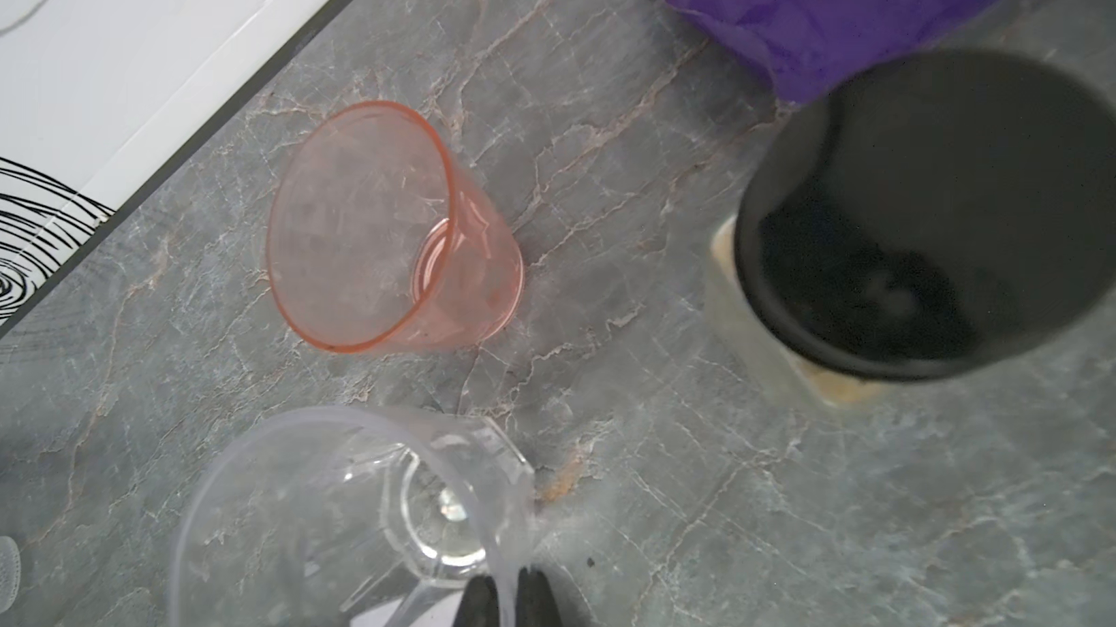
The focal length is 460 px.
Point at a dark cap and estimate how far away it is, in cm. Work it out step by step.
Position in the image: (925, 225)
Edge pixels: (865, 71), (975, 371)
Span in the image = sqrt((975 - 865)^2 + (371 - 71)^2) = 320 px
True span: about 4.1 cm
Depth = focal length * true span / span in the image = 460 * 4.1 / 320 = 5.9 cm
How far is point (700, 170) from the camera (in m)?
0.174
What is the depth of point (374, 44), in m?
0.251
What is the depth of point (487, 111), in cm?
21.6
